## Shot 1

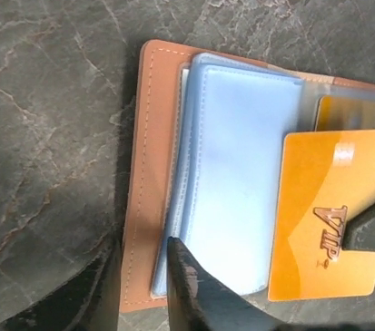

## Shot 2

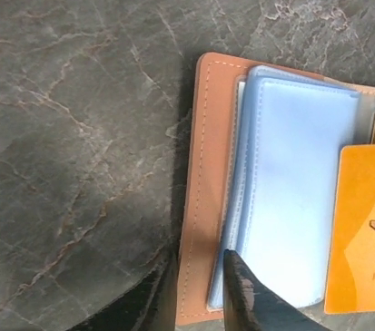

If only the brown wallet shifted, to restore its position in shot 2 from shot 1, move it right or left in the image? right
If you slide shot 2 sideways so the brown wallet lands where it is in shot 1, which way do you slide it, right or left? left
